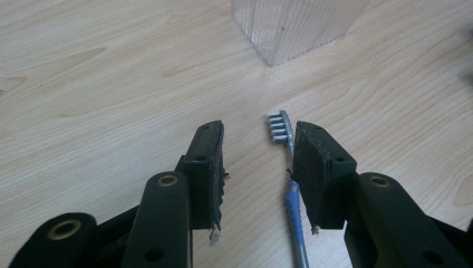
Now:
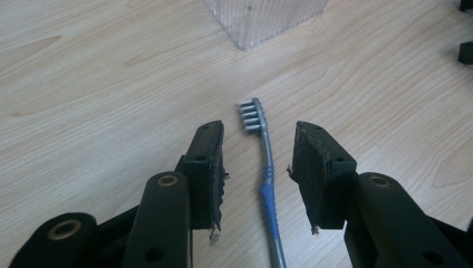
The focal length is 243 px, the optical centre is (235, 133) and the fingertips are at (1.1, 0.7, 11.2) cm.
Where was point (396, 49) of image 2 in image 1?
[415, 72]
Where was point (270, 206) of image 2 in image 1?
[295, 212]
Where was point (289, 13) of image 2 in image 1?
[315, 35]
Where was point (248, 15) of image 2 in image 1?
[280, 34]
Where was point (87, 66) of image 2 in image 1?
[129, 75]
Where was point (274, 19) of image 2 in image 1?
[302, 40]
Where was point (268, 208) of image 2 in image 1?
[293, 214]
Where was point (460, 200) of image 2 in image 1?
out of view
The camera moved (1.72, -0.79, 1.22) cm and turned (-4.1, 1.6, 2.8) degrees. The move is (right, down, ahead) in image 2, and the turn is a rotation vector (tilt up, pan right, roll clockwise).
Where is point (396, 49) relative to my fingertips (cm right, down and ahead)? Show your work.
Match in image 1: (415, 72)
Lens distortion: small
With the camera's turn undone = (415, 72) rotated by (4.1, -1.6, -2.8) degrees = (405, 46)
Shift in x = 405 − 396 = 9 px, too small to triangulate
Estimated depth ≈ 23.2 cm
Right of the camera ≈ 15.6 cm
Down from the camera ≈ -8.1 cm
From the fingertips = (right, down, depth) − fingertips = (15.6, -8.1, 23.2) − (1.1, 0.7, 11.2) = (14.5, -8.8, 12.0) cm
Between the fingers? no
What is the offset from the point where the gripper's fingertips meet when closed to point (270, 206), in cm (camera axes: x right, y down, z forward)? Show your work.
Match in image 1: (295, 212)
Lens distortion: small
With the camera's turn undone = (295, 212) rotated by (4.1, -1.6, -2.8) degrees = (290, 190)
Shift in x = 290 − 270 = 20 px
Pixels from centre = 290 − 235 = 55 px
Depth = (focal length × move right − pixels from centre × move ahead) ÷ shift = (243 × 1.72 − 55 × 1.22) ÷ 20 = (417.96 − 67.1) ÷ 20 = 350.86 ÷ 20 = 17.5 cm
Right of the camera = (x − centre x) × depth ÷ focal length = (270 − 235) × 17.5 ÷ 243 = 2.5 cm
Down from the camera = (y − centre y) × depth ÷ focal length = (206 − 133) × 17.5 ÷ 243 = 5.3 cm
From the fingertips = (right, down, depth) − fingertips = (2.5, 5.3, 17.5) − (1.1, 0.7, 11.2) = (1.4, 4.6, 6.3) cm
Between the fingers? no
